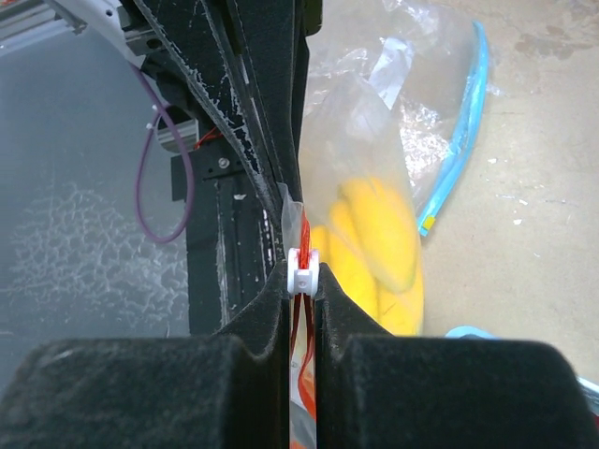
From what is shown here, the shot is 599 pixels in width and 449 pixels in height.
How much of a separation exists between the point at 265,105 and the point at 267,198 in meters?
0.032

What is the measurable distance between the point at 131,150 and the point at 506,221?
0.496 metres

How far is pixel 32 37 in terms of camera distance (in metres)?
0.662

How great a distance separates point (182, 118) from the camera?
484mm

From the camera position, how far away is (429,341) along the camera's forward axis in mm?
34

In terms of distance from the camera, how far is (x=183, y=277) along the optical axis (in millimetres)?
455

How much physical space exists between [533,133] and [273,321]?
1.363 ft

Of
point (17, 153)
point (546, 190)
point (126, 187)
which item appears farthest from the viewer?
point (17, 153)

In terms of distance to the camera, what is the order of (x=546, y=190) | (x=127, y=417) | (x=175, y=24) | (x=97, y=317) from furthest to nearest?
1. (x=97, y=317)
2. (x=546, y=190)
3. (x=175, y=24)
4. (x=127, y=417)

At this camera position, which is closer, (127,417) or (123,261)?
(127,417)

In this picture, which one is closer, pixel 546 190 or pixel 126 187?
pixel 546 190

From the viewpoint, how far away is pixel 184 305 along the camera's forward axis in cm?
44.5

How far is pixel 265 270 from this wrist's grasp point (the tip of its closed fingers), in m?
0.289

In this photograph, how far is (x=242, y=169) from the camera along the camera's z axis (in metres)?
0.463

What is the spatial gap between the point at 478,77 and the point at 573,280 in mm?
233

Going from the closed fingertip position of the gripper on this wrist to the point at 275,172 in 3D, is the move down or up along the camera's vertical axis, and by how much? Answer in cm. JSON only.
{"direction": "up", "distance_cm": 3.5}

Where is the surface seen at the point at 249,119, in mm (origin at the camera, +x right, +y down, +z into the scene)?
(-17, -33, 112)

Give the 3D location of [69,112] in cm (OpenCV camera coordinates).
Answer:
(-38.0, -18.8, 58.5)

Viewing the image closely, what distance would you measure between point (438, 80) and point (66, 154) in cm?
54.7

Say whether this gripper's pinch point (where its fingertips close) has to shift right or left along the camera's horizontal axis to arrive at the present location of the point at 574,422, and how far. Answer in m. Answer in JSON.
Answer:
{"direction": "right", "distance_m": 0.023}

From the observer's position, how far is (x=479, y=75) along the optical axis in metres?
0.402

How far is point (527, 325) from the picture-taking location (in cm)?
34.8

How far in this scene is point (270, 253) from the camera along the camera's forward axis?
0.437 meters

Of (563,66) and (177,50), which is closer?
(177,50)

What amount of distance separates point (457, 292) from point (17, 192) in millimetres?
650

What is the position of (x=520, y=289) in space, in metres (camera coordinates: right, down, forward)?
(0.211, 0.059, 0.357)

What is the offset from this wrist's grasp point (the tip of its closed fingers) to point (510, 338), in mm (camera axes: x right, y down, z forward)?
(197, 88, 198)
